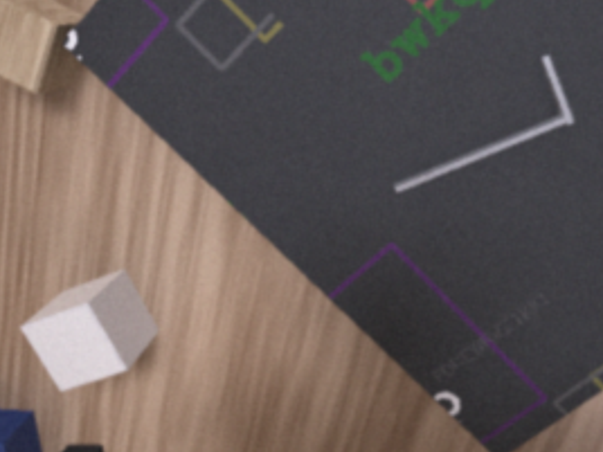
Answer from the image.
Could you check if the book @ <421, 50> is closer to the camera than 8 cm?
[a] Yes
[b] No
b
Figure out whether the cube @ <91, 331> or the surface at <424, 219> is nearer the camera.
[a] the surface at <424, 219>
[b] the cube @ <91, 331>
a
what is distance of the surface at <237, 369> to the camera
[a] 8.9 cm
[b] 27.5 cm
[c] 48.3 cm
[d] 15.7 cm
b
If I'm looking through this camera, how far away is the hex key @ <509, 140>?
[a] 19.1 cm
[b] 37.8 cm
a
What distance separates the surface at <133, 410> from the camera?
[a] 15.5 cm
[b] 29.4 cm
b
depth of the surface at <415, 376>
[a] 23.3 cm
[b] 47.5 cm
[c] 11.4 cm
a
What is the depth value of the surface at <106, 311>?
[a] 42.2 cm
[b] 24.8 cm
b
